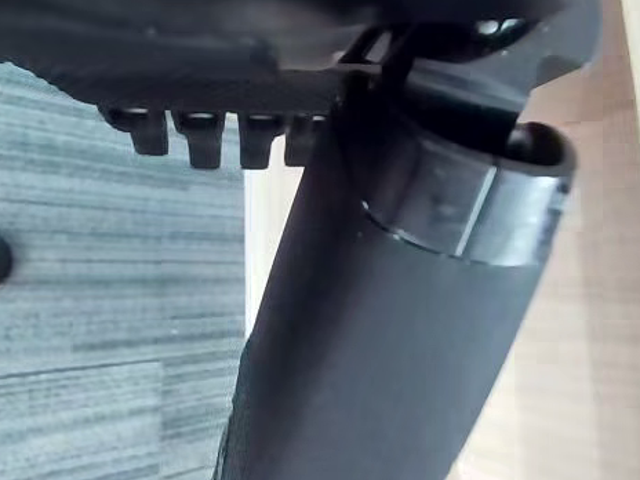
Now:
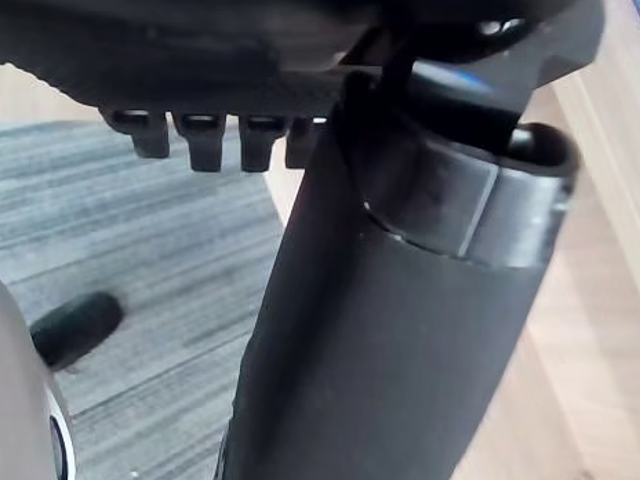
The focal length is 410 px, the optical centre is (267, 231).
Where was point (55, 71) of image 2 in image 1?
on the gripper
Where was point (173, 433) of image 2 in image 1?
[9, 455]
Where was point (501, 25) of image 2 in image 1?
on the gripper
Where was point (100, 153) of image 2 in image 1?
hidden
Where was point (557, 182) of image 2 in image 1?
on the gripper
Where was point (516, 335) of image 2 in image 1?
on the gripper
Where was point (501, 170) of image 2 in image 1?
on the gripper
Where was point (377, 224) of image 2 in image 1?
on the gripper
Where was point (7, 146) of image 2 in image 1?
out of view
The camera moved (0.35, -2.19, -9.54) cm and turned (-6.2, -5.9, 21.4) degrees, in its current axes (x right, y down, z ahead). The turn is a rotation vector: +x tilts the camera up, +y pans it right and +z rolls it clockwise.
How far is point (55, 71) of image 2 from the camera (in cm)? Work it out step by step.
Same point in image 1: it moves with the camera, so can't triangulate
Depth by eye ≈ 6.4 cm
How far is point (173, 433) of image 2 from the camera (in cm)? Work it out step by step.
Same point in image 1: (9, 455)
Lens distortion: small
Corrected for the turn = (9, 455) rotated by (6.2, 5.9, -21.4) degrees = (156, 455)
Parallax in y = 455 − 433 = 22 px
Pixels from centre = 455 − 231 = 224 px
Depth = (focal length × move down − pixels from centre × move ahead) / parallax = (410 × (-2.19) − 224 × (-9.54)) / 22 = (-897.9 − (-2136.96)) / 22 = 1239.06 / 22 = 56.3 cm
